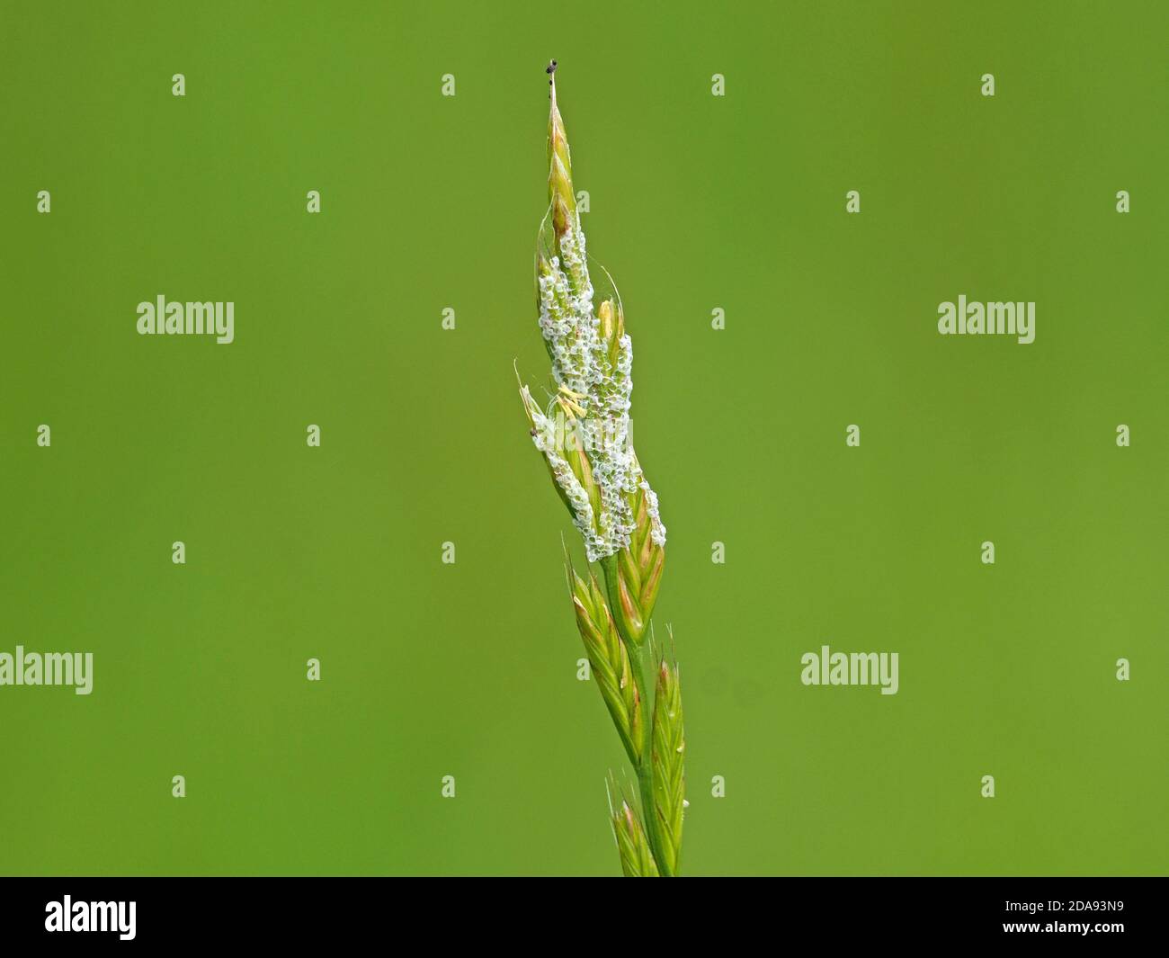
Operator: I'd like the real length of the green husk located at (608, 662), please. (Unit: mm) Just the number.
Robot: 18
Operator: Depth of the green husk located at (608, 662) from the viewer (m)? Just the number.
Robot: 0.128
